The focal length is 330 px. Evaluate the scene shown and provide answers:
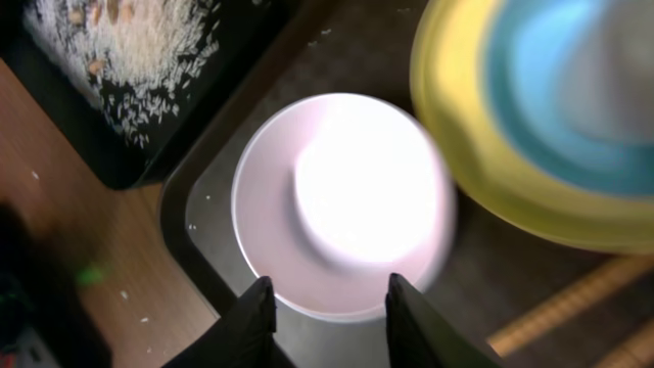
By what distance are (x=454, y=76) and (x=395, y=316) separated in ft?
0.53

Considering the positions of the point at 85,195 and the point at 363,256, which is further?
the point at 85,195

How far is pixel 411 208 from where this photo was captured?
0.20 meters

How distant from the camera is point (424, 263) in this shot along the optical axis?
0.18 meters

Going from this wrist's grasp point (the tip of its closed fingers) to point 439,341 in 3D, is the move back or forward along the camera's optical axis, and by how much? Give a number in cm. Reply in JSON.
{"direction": "back", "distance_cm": 3.6}

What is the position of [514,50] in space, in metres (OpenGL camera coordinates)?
(0.109, 0.075, -0.188)

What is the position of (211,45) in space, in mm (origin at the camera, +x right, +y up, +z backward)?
(-88, 106, -256)

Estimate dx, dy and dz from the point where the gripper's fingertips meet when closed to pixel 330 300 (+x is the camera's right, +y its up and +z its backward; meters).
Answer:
(0.004, -0.031, -0.092)

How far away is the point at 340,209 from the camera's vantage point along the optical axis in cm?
22.1

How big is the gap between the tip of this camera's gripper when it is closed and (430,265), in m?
0.10

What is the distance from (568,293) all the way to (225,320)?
0.20 m

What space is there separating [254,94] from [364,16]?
0.301ft

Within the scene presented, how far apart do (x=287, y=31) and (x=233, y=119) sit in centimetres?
7.2

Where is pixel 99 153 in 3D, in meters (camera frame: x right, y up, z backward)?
(-0.173, 0.022, -0.254)

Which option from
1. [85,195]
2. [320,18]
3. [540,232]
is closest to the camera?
[540,232]

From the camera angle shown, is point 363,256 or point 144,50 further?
point 144,50

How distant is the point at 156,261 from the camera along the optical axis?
26.8 centimetres

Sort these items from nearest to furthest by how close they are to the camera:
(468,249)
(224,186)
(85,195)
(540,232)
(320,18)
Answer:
(540,232) < (468,249) < (320,18) < (224,186) < (85,195)

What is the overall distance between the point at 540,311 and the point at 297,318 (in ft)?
0.49

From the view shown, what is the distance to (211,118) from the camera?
236 mm

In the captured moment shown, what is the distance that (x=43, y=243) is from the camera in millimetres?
309

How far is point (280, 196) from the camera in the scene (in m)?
0.22

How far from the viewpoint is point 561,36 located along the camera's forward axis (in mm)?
182

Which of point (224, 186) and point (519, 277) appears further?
point (224, 186)

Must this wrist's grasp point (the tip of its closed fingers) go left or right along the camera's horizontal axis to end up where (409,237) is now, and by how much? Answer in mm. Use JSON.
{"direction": "right", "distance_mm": 52}

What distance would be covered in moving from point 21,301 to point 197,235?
0.18 meters

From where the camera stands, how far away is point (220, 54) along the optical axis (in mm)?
253
